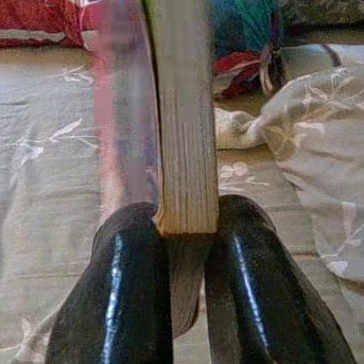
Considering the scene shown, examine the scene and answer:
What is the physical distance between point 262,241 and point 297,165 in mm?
467

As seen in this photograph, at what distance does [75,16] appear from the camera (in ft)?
2.657

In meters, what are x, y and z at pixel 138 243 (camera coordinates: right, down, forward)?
(-0.008, 0.011, 0.071)

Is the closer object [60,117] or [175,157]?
[175,157]

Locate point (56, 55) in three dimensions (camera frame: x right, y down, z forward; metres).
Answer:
(-0.264, -0.263, 0.879)

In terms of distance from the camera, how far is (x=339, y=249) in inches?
16.50

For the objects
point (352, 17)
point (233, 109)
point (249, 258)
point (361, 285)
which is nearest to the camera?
point (249, 258)

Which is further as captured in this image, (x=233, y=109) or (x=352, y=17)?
(x=352, y=17)

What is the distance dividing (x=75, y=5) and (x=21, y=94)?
198 millimetres

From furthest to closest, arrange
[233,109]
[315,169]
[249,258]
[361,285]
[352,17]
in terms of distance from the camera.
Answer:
[352,17] > [233,109] > [315,169] > [361,285] > [249,258]

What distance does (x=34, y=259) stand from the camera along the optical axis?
0.482 m

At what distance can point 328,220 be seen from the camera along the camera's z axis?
17.50 inches

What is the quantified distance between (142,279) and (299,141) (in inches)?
19.23

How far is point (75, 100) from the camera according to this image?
752 millimetres

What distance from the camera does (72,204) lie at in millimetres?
552

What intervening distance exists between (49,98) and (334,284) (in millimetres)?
580

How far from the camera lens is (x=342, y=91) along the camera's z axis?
52.1 cm

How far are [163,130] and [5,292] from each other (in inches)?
17.00

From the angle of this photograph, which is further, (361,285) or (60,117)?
(60,117)

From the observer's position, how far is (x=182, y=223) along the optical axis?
0.265 ft

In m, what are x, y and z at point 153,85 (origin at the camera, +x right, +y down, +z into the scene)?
(-0.006, -0.019, 0.083)

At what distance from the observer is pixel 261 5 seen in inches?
24.85

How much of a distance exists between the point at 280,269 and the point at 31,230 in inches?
19.55
